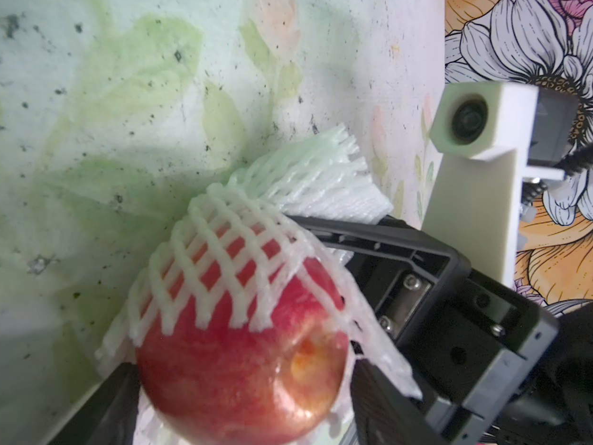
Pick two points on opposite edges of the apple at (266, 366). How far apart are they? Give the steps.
True size ≈ 5.6 cm
Endpoints: (147, 394), (348, 347)
Size in the image = √((348 − 147)² + (394 − 347)²) = 206 px
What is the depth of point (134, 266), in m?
0.107
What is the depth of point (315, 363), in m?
0.085
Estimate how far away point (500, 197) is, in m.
0.149
